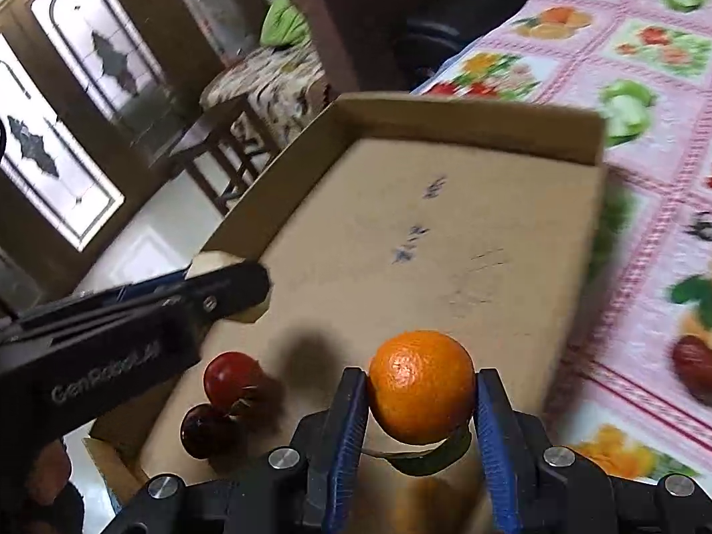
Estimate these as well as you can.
1. With the tomato at <230, 373> as reference, answer right or left: where is the orange at <419, 373> in the image? Format: JSON
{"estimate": "right"}
2. Would a robot that picked up the orange at <419, 373> and carried it to the tomato at <230, 373> need to move it farther from the camera or closer to the camera? Format: JSON
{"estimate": "farther"}
3. Would the orange at <419, 373> be too wide to fit between fingers spread 1.7 cm apart? Format: JSON
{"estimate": true}
